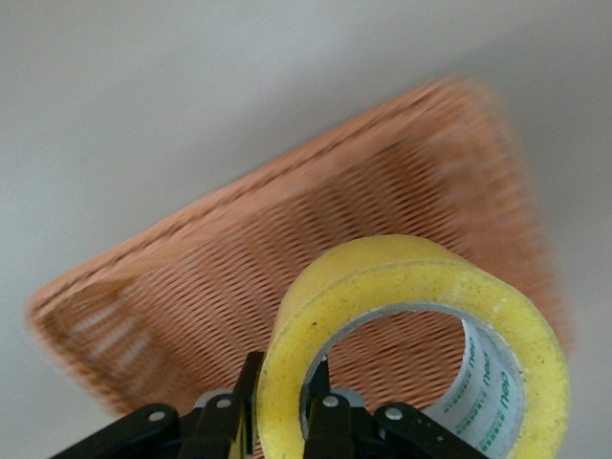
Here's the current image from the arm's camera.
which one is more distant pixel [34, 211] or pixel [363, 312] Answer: Pixel [34, 211]
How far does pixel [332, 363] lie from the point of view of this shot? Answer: 35.4 centimeters
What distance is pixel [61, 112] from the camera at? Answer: 27.3 centimeters
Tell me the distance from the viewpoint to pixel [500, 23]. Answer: 24.5 centimeters
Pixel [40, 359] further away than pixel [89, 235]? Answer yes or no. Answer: Yes
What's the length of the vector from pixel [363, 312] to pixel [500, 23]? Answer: 23.4 centimeters
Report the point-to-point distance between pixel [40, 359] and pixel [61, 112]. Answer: 25.0 centimeters
